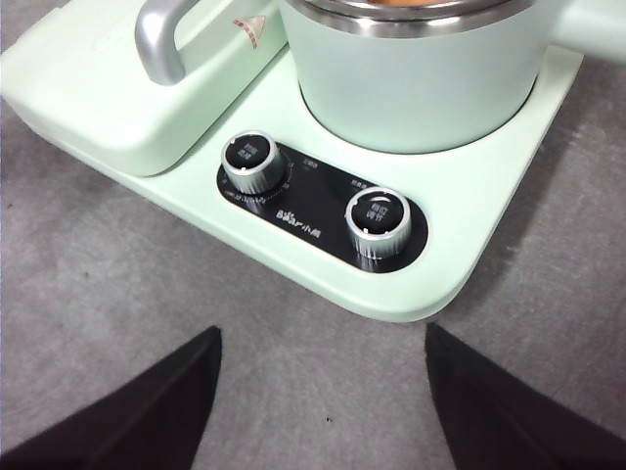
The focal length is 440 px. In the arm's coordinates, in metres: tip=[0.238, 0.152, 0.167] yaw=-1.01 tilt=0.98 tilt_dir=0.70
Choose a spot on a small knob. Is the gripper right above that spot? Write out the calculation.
Small knob: at (379, 211)
Where the gripper would land: (374, 435)
Offset right in the picture ≈ 0.016 m
Offset up in the picture ≈ 0.091 m
Picture right, in the arm's axes = (cos(yaw), sin(yaw)) = (cos(-1.01), sin(-1.01)) = (0.532, -0.847)
Picture up, in the arm's axes = (-sin(yaw), cos(yaw)) = (0.847, 0.532)
Move = offset right · picture right + offset up · picture up = 0.016 · (0.532, -0.847) + 0.091 · (0.847, 0.532) = (0.086, 0.035) m
Target = tip + move = (0.238, 0.152) + (0.086, 0.035) = (0.324, 0.187) m
Length of the move = √(0.086² + 0.035²) = 0.093 m
Lined up (within 0.02 m)? 0.093 ≥ 0.02, so no
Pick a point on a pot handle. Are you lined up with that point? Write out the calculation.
Pot handle: at (590, 28)
Where the gripper would land: (374, 435)
Offset right in the picture ≈ 0.124 m
Offset up in the picture ≈ 0.156 m
Picture right, in the arm's axes = (cos(yaw), sin(yaw)) = (cos(-1.01), sin(-1.01)) = (0.532, -0.847)
Picture up, in the arm's axes = (-sin(yaw), cos(yaw)) = (0.847, 0.532)
Move = offset right · picture right + offset up · picture up = 0.124 · (0.532, -0.847) + 0.156 · (0.847, 0.532) = (0.198, -0.022) m
Target = tip + move = (0.238, 0.152) + (0.198, -0.022) = (0.436, 0.130) m
Length of the move = √(0.198² + (-0.022)²) = 0.199 m
Lined up (within 0.02 m)? 0.199 ≥ 0.02, so no
